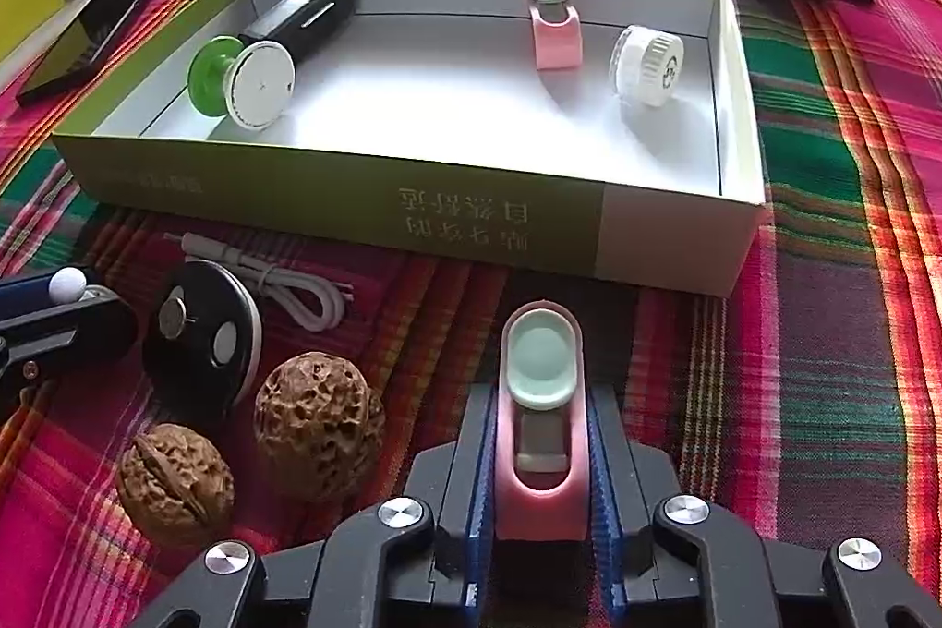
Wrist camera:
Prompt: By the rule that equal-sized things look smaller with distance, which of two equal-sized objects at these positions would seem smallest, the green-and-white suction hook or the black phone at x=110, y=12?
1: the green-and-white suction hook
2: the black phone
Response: 2

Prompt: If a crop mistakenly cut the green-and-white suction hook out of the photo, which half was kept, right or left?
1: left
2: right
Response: 2

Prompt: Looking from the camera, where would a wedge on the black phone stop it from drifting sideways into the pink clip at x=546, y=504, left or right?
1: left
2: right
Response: 2

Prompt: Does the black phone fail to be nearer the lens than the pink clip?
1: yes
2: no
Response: 1

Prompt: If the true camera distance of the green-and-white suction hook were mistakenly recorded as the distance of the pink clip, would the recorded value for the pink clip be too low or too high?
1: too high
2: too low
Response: 1

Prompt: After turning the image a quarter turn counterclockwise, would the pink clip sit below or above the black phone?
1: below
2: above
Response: 2

